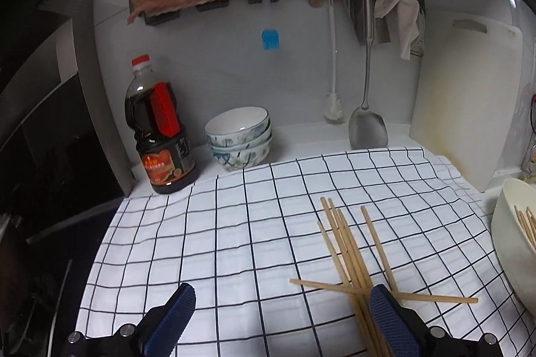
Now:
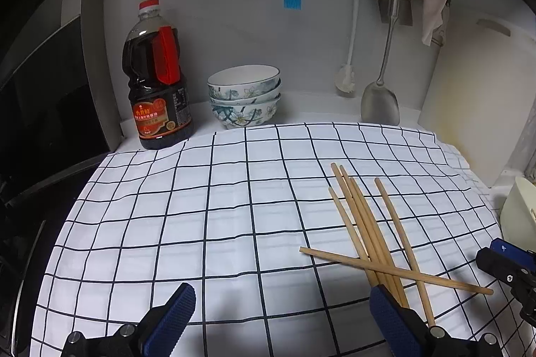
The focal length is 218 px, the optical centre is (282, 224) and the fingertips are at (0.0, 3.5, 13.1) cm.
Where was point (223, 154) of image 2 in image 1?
[225, 198]
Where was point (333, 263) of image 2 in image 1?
[320, 289]
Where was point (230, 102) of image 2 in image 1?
[226, 149]
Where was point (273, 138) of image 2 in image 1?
[268, 178]
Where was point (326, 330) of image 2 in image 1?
[313, 343]
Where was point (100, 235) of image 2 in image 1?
[127, 274]
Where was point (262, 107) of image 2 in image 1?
[256, 150]
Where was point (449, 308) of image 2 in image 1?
[428, 321]
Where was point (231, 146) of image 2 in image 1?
[232, 190]
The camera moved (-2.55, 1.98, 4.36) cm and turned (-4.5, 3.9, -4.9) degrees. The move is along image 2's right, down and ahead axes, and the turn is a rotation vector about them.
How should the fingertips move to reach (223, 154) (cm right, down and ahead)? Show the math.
In image 1: (225, 198)
Lens distortion: too large to triangulate
Depth ~ 27.4 cm
Right of the camera ~ -8.0 cm
Down from the camera ~ -9.4 cm
From the fingertips = (right, down, depth) - fingertips = (-8.0, -9.4, 27.4) - (0.0, 3.5, 13.1) = (-8.0, -12.9, 14.3) cm
If I closed now, would that point be between the fingertips? no
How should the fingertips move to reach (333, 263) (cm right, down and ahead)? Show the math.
In image 1: (320, 289)
Lens distortion: small
Without the rotation = (320, 289) rotated by (4.5, -3.9, 4.9) degrees = (299, 273)
Shift in x = 299 - 333 = -34 px
Pixels from centre = 299 - 282 = 17 px
Depth = (focal length * move right - pixels from centre * move ahead) / shift = (218 * (-2.55) - 17 * 4.36) / (-34) = (-555.9 - 74.12) / (-34) = -630.02 / (-34) = 18.5 cm
Right of the camera ~ 4.5 cm
Down from the camera ~ 3.4 cm
From the fingertips = (right, down, depth) - fingertips = (4.5, 3.4, 18.5) - (0.0, 3.5, 13.1) = (4.5, -0.1, 5.4) cm
If I closed now, would that point be between the fingertips? no
